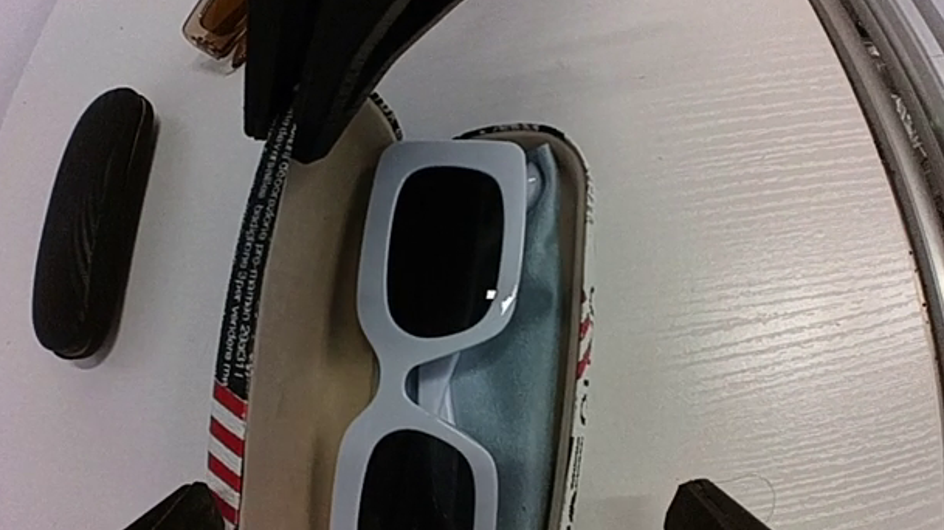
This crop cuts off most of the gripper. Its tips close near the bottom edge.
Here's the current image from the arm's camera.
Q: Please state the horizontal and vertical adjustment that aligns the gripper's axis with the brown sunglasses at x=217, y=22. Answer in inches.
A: 5.1 inches to the left, 3.7 inches up
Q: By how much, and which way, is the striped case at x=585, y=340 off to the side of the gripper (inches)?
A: 1.5 inches to the right
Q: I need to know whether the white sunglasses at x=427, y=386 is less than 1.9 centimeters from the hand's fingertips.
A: No
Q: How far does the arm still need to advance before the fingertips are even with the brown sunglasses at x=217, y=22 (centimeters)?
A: 23.2 centimeters
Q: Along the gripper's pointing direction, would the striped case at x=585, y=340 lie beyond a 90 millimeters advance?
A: No
